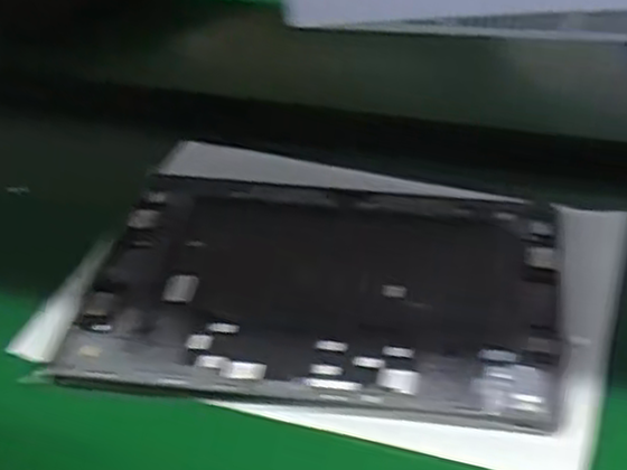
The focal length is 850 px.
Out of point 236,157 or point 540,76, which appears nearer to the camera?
point 236,157

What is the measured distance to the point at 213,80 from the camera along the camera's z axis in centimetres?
92.2

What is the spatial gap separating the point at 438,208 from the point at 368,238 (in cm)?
5.3

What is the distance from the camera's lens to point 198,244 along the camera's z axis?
0.497 meters

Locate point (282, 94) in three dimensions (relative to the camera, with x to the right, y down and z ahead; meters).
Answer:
(-0.030, -0.148, 0.964)

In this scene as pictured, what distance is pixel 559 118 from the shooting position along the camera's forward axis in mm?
1027

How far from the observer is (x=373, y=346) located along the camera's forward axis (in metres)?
0.434

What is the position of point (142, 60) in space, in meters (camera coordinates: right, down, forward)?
(-0.163, -0.164, 0.879)

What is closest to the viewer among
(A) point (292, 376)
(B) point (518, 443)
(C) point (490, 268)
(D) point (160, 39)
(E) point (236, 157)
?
(B) point (518, 443)

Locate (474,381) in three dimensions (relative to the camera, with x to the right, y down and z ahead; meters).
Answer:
(0.080, 0.072, 0.410)

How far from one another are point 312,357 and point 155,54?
20.75 inches

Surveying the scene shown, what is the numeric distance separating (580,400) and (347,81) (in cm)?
64.0

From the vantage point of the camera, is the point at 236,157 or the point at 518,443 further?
the point at 236,157

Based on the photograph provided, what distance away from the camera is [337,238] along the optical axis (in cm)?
49.6

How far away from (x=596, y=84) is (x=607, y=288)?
2.023 feet

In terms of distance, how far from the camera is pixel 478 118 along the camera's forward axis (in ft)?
3.410

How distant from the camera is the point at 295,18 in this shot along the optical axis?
48.1 centimetres

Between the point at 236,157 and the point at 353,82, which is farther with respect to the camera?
the point at 353,82

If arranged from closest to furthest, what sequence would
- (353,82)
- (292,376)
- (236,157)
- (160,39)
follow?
(292,376)
(236,157)
(160,39)
(353,82)

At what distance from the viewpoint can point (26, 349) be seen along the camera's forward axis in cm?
43.9

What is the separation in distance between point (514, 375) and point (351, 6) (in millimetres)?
229

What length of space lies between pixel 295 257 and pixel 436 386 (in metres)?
0.118

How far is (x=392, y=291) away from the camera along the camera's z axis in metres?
0.466
